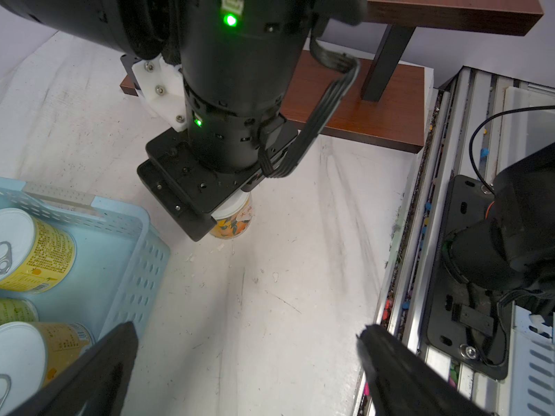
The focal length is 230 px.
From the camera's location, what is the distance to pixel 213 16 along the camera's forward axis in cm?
7.6

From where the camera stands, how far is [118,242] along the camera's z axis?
27.3 centimetres

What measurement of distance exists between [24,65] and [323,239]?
0.624 metres

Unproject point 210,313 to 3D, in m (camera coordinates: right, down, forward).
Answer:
(-0.075, 0.109, 0.253)

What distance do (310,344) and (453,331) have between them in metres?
0.140

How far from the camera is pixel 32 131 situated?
335 millimetres

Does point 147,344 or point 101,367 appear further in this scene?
point 147,344

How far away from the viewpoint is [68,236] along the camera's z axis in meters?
0.263

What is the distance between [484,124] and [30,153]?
681 mm

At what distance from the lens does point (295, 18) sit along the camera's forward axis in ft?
0.265

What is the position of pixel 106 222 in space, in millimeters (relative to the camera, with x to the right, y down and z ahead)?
(-188, 15, 237)

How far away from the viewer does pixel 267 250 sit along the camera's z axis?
0.930 ft

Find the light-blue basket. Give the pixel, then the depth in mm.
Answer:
(125, 216), 207 mm

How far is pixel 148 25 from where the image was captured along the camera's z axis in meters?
0.092

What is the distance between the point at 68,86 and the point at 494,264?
628mm

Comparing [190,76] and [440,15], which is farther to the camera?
[440,15]

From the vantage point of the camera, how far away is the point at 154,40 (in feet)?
0.337

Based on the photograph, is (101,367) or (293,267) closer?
(101,367)
